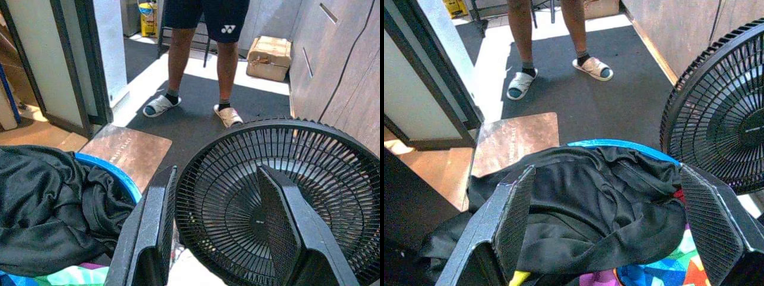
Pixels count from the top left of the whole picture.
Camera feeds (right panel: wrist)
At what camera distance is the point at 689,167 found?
0.105 metres

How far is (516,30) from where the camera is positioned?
3.741ft

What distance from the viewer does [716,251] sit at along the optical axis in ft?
0.264

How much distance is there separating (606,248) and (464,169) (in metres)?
0.926

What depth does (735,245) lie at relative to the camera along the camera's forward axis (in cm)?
6.9

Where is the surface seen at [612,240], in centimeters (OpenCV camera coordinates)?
(3.4, 8.8, 22.6)

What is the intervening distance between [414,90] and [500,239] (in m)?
0.994

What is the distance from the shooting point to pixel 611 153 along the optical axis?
34.9 cm

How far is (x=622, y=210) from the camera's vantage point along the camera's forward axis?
25.6 cm

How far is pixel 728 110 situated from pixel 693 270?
28.3 cm

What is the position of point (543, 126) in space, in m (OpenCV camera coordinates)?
(-0.146, -0.085, 1.120)

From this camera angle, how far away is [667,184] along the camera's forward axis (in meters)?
0.312

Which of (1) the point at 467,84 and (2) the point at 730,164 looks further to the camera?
(1) the point at 467,84

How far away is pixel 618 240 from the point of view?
22.7 centimetres

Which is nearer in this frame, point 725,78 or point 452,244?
point 452,244

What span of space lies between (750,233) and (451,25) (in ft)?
4.045

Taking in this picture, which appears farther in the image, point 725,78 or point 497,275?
point 725,78
